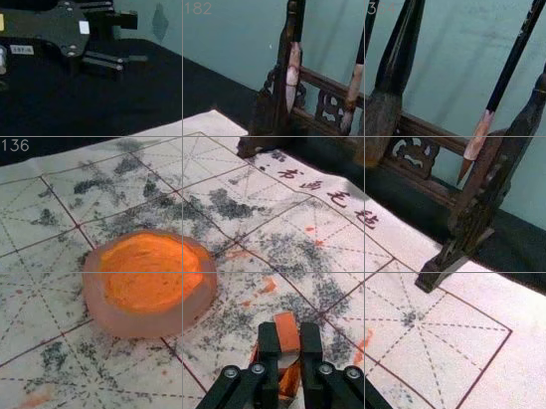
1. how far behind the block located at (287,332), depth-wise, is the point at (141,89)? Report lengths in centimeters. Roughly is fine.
46 centimeters
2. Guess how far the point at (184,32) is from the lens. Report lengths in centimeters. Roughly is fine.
74 centimeters
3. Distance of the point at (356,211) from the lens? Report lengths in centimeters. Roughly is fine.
38 centimeters
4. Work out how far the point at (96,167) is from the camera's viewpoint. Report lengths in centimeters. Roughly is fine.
42 centimeters
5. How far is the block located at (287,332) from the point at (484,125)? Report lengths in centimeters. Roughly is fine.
21 centimeters
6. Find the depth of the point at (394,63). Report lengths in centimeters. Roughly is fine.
30 centimeters
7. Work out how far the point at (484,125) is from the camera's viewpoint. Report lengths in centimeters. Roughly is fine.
27 centimeters
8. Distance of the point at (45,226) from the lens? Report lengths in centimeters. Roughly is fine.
34 centimeters
